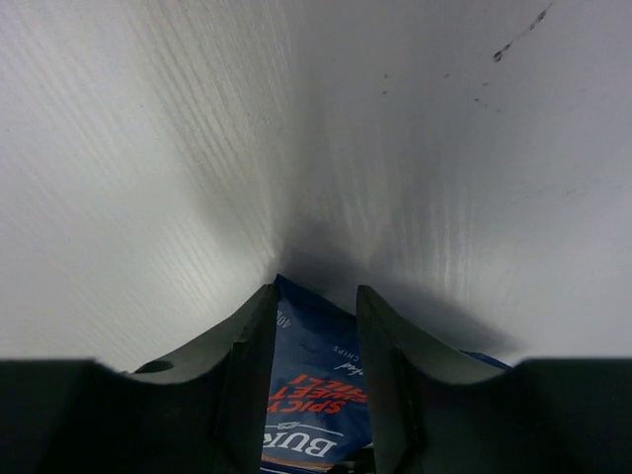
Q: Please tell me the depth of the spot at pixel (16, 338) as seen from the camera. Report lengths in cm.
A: Depth: 21.3 cm.
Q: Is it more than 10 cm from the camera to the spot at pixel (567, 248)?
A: yes
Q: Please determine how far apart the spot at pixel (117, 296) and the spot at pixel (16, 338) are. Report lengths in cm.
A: Somewhere around 8.7 cm.
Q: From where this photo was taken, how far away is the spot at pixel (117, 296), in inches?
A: 7.0 in or so.
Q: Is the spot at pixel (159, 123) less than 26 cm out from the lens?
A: yes
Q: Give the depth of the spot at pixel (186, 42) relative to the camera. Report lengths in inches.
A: Maybe 3.7 in.
